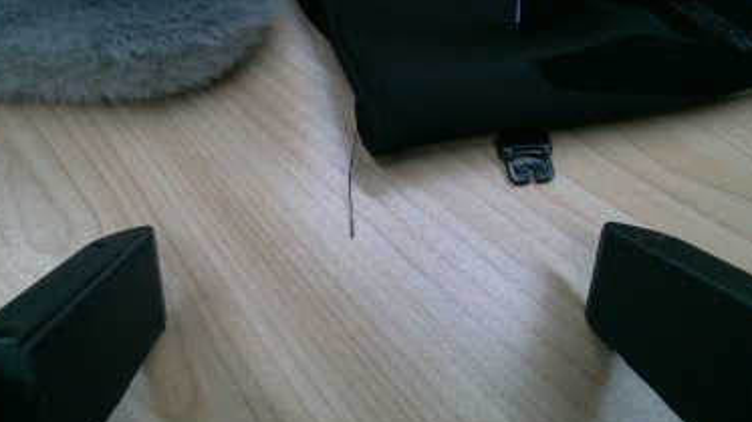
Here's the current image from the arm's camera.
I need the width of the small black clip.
0.5 in
